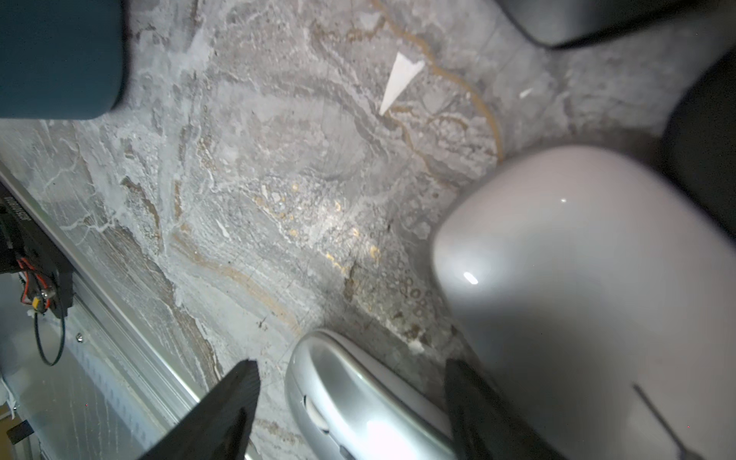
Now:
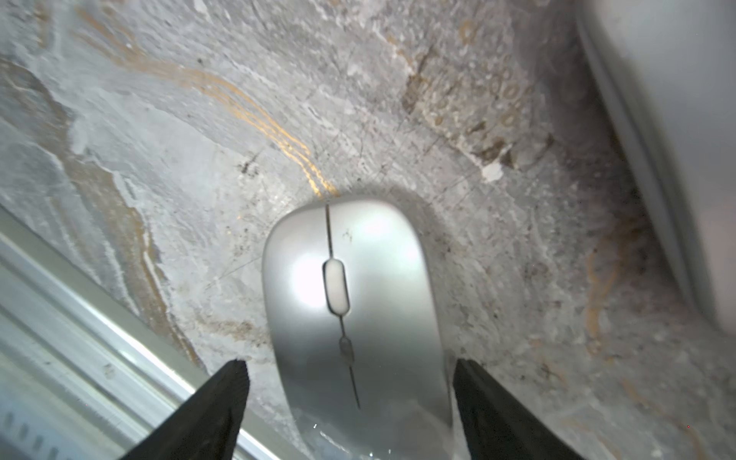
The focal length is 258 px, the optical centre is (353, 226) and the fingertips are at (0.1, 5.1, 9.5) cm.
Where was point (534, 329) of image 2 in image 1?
out of view
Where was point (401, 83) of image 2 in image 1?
[341, 283]
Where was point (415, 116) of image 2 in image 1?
[354, 304]
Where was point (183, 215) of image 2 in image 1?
[231, 347]
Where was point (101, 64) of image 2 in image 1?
[184, 261]
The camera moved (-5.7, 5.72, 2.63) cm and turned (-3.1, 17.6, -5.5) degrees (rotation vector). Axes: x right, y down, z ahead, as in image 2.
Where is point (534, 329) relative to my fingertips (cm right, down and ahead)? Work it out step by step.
Match in image 1: out of view, so can't triangulate
Estimated depth ≈ 9.2 cm
Right of the camera ≈ 6.5 cm
Down from the camera ≈ 3.4 cm
From the fingertips = (right, down, depth) - fingertips = (6.5, 3.4, 9.2) - (0.1, 5.1, 9.5) = (6.4, -1.7, -0.3) cm
Is that point where the fingertips would close? no
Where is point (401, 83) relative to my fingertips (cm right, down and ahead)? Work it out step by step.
Match in image 1: (341, 283)
Lens distortion: small
Without the rotation = (341, 283) rotated by (3.1, -17.6, 5.5) degrees = (253, 266)
Disparity in y = 266 - 83 = 183 px
Pixels from centre = 266 - 226 = 40 px
Depth = (focal length · move down - pixels from centre · move ahead) / disparity = (258 · 5.72 - 40 · 2.63) / 183 = (1475.76 - 105.2) / 183 = 1370.56 / 183 = 7.5 cm
Right of the camera ≈ 1.4 cm
Down from the camera ≈ -3.9 cm
From the fingertips = (right, down, depth) - fingertips = (1.4, -3.9, 7.5) - (0.1, 5.1, 9.5) = (1.3, -9.0, -2.0) cm
Is that point where the fingertips would close? no
